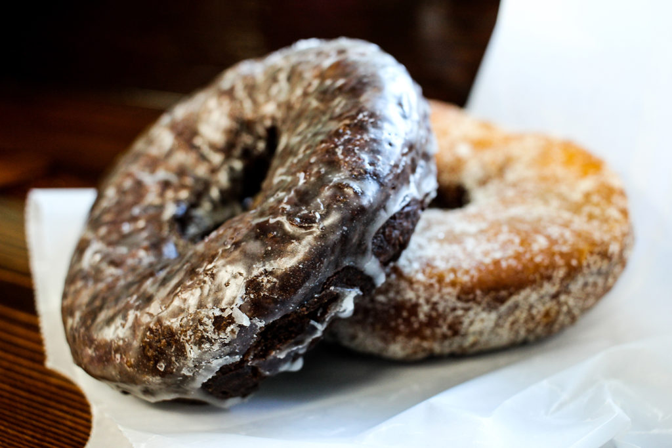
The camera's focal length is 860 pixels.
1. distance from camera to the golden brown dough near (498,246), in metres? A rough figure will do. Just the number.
0.19
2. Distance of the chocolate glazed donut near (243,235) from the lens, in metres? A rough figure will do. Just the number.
0.16
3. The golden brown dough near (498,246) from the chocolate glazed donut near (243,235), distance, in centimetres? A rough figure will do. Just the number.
6
